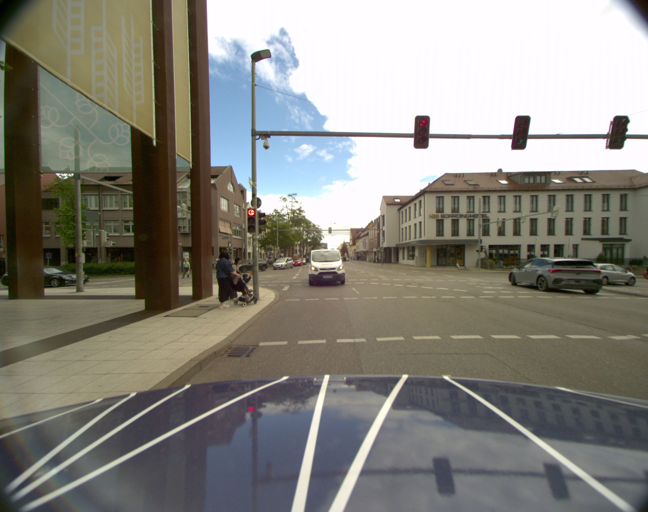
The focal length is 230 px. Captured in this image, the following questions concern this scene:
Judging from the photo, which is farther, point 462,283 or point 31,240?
point 462,283

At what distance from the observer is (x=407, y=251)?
40505mm

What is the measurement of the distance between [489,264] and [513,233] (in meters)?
6.67

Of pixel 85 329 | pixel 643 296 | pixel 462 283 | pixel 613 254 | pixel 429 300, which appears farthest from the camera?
pixel 613 254

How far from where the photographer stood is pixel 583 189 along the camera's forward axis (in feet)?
101

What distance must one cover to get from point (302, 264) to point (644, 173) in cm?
5177

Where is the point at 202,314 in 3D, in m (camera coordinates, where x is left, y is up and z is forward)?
(3.40, -1.64, 6.55)

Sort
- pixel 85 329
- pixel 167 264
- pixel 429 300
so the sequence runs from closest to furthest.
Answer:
1. pixel 85 329
2. pixel 167 264
3. pixel 429 300

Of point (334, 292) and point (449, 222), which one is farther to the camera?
point (449, 222)

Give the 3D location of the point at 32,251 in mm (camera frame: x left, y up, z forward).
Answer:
(10692, 166, 8691)

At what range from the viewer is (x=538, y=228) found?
103ft

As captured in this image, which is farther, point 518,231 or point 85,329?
point 518,231

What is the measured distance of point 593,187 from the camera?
102 feet

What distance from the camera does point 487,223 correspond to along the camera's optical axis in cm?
2706

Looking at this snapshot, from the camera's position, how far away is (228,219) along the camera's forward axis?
35182 millimetres

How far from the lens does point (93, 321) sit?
19.8ft

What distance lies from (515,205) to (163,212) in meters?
40.5

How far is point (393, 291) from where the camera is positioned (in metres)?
10.5

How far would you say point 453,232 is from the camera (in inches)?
1267

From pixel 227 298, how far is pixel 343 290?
557 cm

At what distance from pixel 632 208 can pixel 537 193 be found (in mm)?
12804

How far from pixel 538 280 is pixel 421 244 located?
2553 centimetres

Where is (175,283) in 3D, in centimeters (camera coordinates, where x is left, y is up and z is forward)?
(435, -82, 689)
